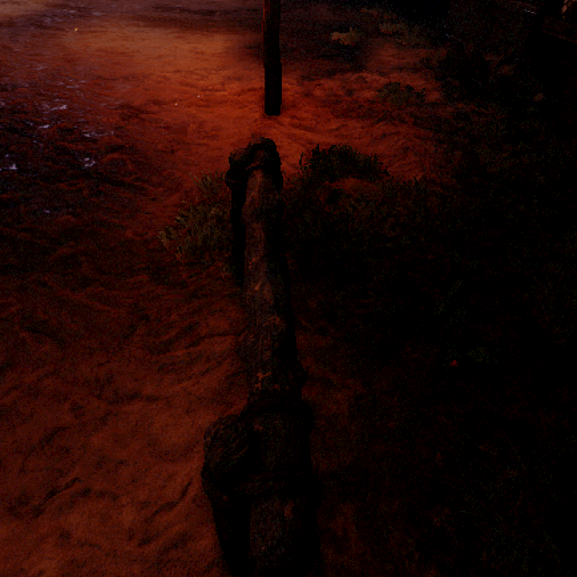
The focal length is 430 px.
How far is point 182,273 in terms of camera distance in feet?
9.24

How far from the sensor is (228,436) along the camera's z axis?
3.55 ft

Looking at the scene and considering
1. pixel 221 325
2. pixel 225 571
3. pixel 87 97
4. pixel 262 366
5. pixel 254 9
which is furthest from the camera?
pixel 254 9

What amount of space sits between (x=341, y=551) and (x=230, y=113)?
4.32 m

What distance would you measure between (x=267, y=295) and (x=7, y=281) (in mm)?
2145

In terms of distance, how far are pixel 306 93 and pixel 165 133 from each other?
1.99m

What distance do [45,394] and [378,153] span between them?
3.40 metres

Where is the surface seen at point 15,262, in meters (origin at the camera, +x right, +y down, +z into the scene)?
(-1.85, -0.19, 2.82)

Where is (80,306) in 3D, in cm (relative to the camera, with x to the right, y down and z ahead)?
(-126, 10, 257)

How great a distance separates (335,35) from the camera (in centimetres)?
715

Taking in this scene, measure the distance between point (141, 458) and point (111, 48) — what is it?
666cm

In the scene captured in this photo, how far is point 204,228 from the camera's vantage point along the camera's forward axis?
9.94 ft

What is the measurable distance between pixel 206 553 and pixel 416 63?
681 centimetres

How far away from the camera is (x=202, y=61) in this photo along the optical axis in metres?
6.02

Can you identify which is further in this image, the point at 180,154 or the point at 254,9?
the point at 254,9

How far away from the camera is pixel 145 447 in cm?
201

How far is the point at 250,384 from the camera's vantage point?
127cm

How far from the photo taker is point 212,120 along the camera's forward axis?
15.0 ft

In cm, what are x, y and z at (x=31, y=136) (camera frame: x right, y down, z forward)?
(-263, -157, 415)

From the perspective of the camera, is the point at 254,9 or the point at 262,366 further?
the point at 254,9

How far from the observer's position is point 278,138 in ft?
14.1

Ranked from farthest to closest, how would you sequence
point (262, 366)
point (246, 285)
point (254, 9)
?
1. point (254, 9)
2. point (246, 285)
3. point (262, 366)

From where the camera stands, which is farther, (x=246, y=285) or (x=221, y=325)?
(x=221, y=325)
